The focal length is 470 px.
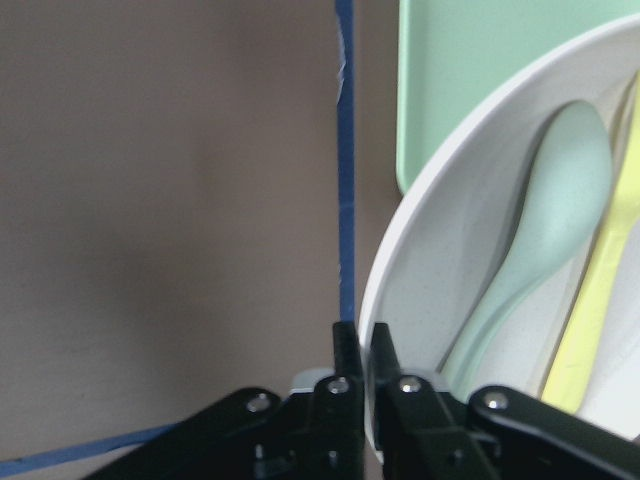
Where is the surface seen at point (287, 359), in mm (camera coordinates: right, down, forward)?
(-25, 75, 290)

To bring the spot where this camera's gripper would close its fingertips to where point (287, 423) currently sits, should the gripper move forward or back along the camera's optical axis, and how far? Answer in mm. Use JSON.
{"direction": "back", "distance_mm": 56}

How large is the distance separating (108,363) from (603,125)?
25.7cm

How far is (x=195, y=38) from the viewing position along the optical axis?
0.726 ft

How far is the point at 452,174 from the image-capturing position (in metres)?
0.140

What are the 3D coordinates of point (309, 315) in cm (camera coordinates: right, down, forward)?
(-1.1, 4.7, 28.6)

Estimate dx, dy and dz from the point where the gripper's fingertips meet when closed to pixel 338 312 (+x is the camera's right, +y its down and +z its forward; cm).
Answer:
(-0.5, 0.8, 13.2)

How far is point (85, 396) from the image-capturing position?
0.258 metres

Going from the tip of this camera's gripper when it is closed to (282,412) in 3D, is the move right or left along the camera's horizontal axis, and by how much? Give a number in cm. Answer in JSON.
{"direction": "left", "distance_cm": 2.2}

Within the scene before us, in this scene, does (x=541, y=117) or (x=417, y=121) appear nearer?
(x=541, y=117)

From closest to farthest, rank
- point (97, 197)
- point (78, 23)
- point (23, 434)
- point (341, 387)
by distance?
point (341, 387) < point (78, 23) < point (97, 197) < point (23, 434)

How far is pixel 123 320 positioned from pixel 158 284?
27 millimetres

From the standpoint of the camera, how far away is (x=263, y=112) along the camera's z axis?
24.1 cm

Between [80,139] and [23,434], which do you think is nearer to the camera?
[80,139]

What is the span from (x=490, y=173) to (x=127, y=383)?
22.5cm

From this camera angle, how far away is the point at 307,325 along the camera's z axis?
28.7 cm

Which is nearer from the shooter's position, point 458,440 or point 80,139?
point 458,440

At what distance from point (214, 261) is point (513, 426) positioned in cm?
19.1

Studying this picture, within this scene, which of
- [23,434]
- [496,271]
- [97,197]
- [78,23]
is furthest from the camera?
[23,434]

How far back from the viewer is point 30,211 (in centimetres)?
22.2

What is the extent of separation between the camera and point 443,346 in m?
0.172

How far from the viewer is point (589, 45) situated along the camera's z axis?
13.1 cm

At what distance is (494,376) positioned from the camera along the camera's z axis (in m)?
0.187

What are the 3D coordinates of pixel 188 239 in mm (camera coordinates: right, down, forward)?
(-74, 1, 249)

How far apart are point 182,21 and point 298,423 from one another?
19.4cm

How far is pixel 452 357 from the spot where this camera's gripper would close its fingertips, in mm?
38

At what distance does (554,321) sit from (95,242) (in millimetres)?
215
